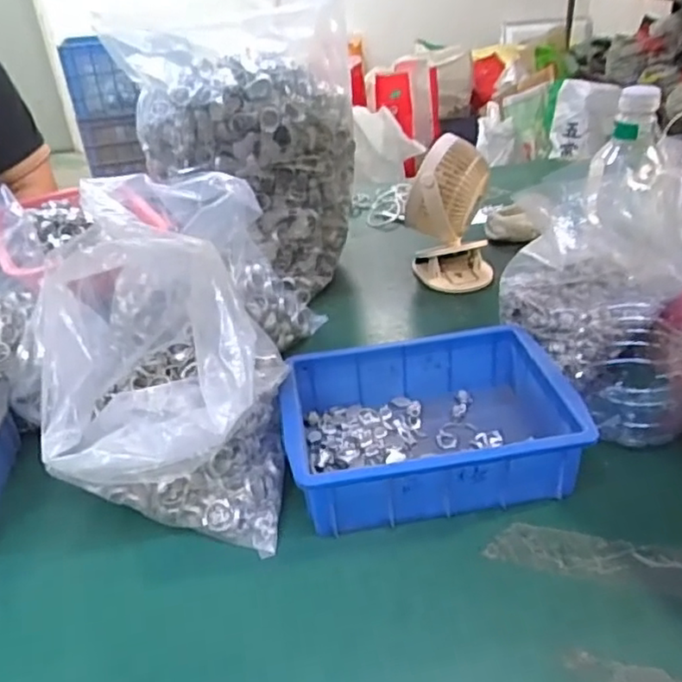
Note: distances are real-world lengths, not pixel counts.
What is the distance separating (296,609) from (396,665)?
0.082 m

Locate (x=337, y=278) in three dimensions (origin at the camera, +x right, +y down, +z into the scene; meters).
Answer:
(-0.004, -0.087, 0.871)

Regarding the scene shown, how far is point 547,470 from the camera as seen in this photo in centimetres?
50.2

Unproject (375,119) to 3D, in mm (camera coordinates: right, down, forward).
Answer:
(129, -818, 2325)

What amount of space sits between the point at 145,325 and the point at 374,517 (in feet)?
1.115

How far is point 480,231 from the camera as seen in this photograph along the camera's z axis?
0.960 metres

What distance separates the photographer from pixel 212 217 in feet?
2.041

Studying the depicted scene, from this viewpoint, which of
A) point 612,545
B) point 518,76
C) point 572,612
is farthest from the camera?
point 518,76

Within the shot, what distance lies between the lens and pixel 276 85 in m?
0.756

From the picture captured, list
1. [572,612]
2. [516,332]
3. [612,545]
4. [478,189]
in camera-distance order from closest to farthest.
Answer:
[572,612]
[612,545]
[516,332]
[478,189]

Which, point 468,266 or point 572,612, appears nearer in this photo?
point 572,612

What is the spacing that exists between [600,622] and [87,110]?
2620 millimetres

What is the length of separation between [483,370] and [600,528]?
192mm

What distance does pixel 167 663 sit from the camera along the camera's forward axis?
1.403 feet

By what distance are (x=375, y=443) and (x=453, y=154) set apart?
424 mm

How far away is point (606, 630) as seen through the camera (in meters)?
0.427

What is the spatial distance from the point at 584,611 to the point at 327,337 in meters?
0.439

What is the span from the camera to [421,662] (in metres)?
0.419

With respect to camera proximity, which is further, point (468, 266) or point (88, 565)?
point (468, 266)

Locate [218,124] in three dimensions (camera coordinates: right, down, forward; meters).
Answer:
(-0.150, -0.265, 0.772)

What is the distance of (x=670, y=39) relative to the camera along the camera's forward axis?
2281 mm

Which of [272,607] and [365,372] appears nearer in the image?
[272,607]

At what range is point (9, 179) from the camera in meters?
1.078
